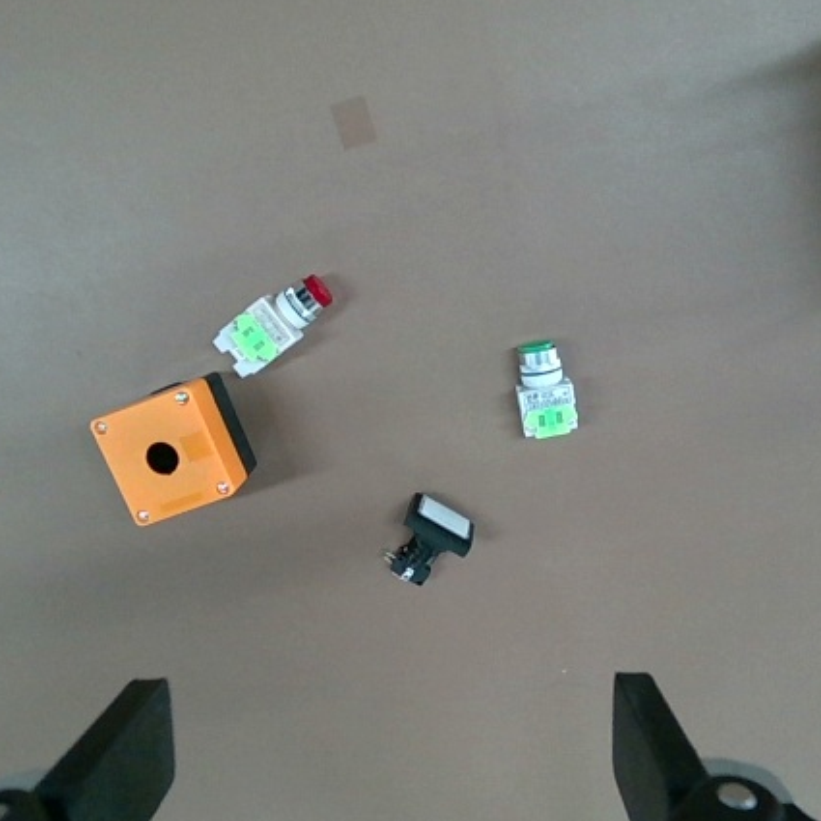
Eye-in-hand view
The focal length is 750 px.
Prompt: Which of the image's two halves, left or right, should you print if you want the green-capped button located at column 543, row 395 out of the print?
A: right
B: left
Response: B

Prompt: Relative to the green-capped button located at column 543, row 395, does the gripper go away from or toward it when sliding slightly left in the camera's view?
A: away from
B: toward
Response: A

